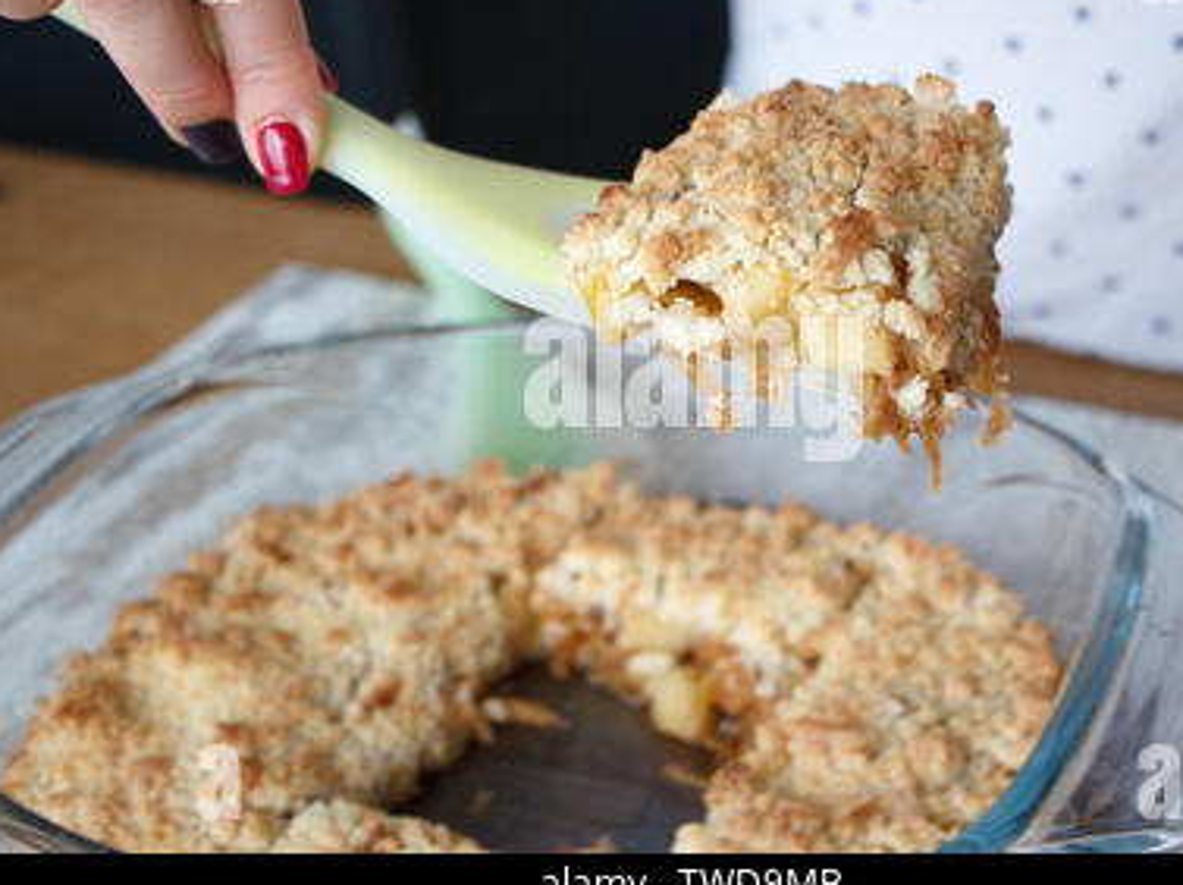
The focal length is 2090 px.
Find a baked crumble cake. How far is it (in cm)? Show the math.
Position in the image: (578, 588)
Opposite edges: (42, 701), (1049, 654)
Size in pixels = sqrt((1049 - 42)^2 + (701 - 654)^2) = 1008 px
Real size: about 24.4 cm
Distance from the camera = focal length * real size / size in pixels = 2090 * 24.4 / 1008 = 50.6 cm
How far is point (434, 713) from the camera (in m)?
0.497
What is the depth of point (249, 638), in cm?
50.8
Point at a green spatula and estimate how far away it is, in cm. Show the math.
Position in the image: (459, 205)
Opposite edges: (64, 4), (585, 312)
Size in pixels = sqrt((585 - 64)^2 + (312 - 4)^2) = 605 px
Real size: about 12.3 cm
Distance from the camera = focal length * real size / size in pixels = 2090 * 12.3 / 605 = 42.5 cm
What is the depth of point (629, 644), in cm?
52.1
